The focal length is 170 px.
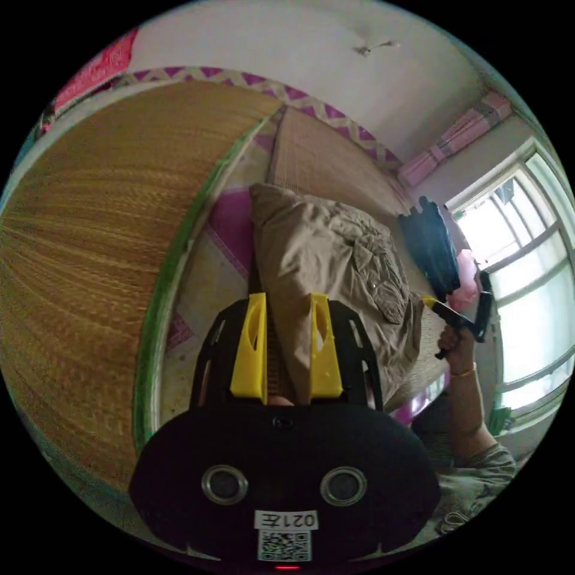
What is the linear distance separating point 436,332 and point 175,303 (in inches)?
31.97

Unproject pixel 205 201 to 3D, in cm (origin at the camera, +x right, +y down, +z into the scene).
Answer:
(-14.2, -15.0, 23.5)

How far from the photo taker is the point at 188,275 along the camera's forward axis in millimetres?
197

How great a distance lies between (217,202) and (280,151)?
0.328m

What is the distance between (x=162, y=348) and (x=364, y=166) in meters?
1.338

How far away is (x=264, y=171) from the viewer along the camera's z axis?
342 mm

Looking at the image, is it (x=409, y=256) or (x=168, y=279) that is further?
(x=409, y=256)

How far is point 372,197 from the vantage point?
2.092 feet

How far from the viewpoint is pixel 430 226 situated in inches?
21.20

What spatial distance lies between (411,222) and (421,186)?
4.748 feet

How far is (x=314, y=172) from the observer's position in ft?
1.473

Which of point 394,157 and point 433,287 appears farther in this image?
point 394,157

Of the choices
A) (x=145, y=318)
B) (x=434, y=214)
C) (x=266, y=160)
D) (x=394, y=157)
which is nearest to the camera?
(x=145, y=318)

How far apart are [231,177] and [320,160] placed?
1.415 feet

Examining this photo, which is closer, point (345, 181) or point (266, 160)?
point (266, 160)

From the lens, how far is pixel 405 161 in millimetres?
1419

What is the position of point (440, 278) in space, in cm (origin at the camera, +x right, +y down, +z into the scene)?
(69.5, -6.4, 60.3)

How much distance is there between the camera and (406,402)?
32.0cm

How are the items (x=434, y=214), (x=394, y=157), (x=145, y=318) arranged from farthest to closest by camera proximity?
(x=394, y=157), (x=434, y=214), (x=145, y=318)

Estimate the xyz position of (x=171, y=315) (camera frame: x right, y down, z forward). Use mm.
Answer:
(-142, 27, 169)

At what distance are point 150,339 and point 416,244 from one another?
0.886m

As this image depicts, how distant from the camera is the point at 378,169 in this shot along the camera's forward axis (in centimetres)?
114.4

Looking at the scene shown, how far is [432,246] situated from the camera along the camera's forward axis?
0.547m
